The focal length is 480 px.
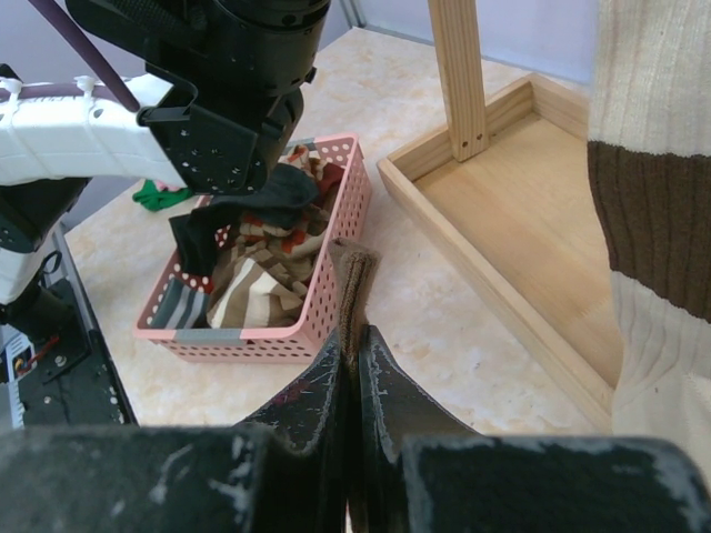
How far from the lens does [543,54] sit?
2.293 ft

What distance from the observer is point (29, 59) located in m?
0.780

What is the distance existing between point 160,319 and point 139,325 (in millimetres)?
22

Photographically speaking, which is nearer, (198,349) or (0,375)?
(198,349)

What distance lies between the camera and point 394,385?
0.313 feet

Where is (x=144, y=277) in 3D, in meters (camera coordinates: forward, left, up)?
(0.713, 0.309, -0.016)

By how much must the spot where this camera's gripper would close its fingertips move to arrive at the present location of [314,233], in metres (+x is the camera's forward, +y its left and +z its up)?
(0.412, 0.047, 0.059)

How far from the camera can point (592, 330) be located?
0.421 m

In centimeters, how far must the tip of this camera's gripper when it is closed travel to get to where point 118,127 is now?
22.7

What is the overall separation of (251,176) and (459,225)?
325mm

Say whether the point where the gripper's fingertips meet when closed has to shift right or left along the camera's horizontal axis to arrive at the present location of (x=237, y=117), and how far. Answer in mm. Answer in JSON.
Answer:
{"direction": "left", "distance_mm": 63}

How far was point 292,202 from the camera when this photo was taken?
1.803 ft

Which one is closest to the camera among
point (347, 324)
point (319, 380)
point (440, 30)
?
point (319, 380)

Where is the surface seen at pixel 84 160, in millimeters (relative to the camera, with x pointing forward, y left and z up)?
(325, 181, 71)

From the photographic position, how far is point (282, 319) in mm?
485

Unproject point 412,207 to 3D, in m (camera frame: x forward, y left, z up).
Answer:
(0.555, -0.066, 0.069)

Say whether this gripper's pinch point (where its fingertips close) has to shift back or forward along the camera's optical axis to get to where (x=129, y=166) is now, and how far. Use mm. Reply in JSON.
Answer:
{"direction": "forward", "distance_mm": 166}

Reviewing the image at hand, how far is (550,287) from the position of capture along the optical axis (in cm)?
46.3

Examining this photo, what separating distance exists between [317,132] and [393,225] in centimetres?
28.5

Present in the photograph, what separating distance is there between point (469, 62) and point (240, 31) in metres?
0.381

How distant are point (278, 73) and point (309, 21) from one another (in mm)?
33

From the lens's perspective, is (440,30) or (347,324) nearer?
(347,324)

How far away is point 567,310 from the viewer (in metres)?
0.442

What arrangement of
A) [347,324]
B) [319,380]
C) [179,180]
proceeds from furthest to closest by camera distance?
[179,180]
[347,324]
[319,380]

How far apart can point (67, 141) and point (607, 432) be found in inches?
16.84

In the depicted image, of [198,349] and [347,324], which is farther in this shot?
[198,349]

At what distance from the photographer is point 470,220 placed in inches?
21.77
